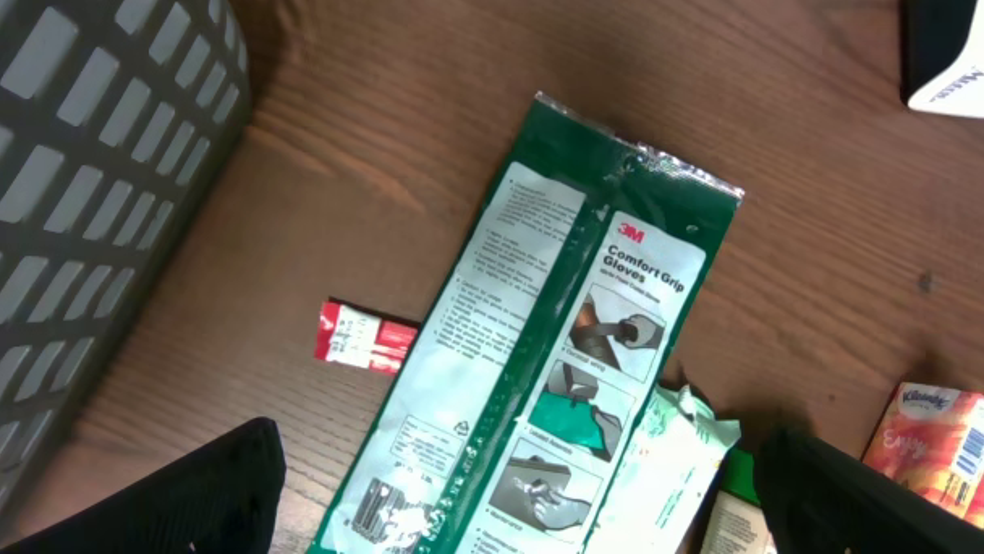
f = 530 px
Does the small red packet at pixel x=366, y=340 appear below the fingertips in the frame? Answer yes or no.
No
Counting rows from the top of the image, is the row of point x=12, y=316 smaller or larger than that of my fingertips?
Smaller
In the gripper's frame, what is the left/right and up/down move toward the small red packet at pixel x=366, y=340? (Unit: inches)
left 3.3, down 3.9
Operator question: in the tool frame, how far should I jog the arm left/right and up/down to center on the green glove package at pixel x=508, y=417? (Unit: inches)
left 0.1, down 5.2
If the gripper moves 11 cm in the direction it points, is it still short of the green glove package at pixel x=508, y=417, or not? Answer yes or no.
Yes
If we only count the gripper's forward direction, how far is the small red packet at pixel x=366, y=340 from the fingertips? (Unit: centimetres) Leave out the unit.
17.9
